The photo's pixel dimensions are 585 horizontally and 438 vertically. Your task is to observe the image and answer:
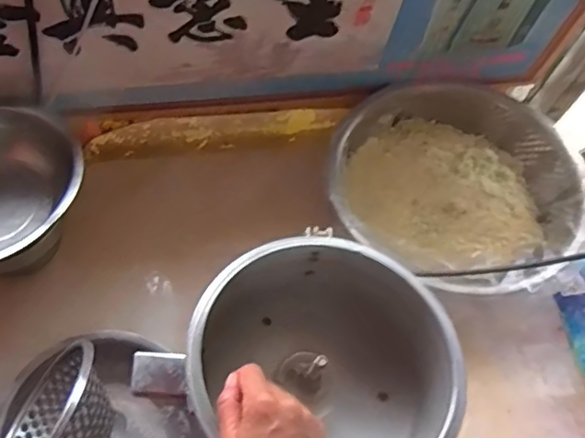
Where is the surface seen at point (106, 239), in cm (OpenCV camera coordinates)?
(-36.9, 4.1, 105.6)

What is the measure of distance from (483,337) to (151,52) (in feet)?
2.382

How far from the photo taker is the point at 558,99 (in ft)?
3.837

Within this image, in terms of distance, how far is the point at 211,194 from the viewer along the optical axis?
1.132 metres

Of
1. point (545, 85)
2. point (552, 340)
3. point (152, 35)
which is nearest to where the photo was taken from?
point (152, 35)

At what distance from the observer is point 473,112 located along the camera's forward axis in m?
1.108

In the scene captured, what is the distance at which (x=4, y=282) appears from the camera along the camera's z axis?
94.1cm

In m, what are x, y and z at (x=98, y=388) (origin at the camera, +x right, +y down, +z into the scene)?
(-0.245, 0.215, 0.665)

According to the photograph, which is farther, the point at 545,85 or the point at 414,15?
the point at 545,85

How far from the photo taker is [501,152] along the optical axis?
1132 millimetres

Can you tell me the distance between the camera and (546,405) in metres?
0.960

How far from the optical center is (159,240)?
3.562 ft

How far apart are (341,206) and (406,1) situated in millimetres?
325

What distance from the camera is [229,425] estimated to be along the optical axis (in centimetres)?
44.8

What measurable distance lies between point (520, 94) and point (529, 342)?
47.8cm

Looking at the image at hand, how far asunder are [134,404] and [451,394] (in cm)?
52.6

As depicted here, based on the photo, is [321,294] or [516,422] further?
[516,422]

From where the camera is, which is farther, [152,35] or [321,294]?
[152,35]

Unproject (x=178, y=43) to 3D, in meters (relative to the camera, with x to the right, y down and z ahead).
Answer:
(-0.192, -0.289, 0.914)

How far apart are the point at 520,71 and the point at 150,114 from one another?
0.678 metres

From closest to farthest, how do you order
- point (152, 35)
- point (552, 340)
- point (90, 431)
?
point (90, 431)
point (152, 35)
point (552, 340)

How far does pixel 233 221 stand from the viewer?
1.104m

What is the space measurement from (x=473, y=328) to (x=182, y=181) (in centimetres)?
59.8
